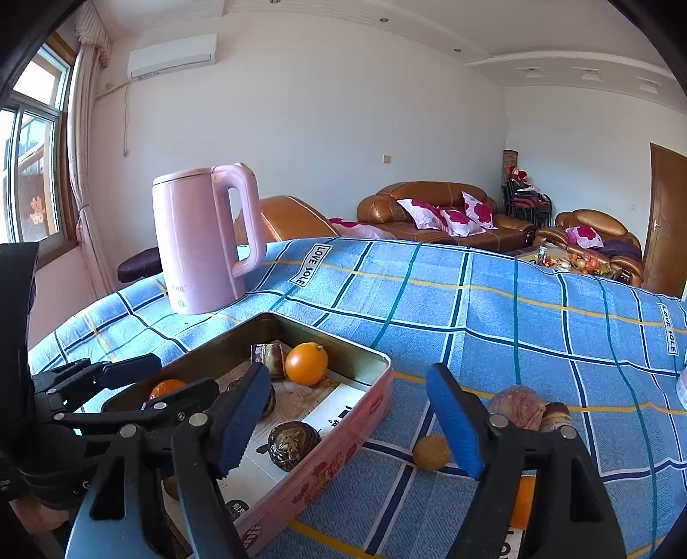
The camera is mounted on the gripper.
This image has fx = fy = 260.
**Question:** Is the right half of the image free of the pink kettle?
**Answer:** yes

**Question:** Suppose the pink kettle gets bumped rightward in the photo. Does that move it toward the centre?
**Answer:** yes

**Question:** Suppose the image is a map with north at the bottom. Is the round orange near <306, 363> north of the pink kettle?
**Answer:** yes

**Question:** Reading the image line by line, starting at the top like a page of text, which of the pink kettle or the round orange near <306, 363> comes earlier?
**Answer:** the pink kettle

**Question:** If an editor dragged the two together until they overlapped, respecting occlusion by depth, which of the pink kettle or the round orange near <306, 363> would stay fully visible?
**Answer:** the round orange

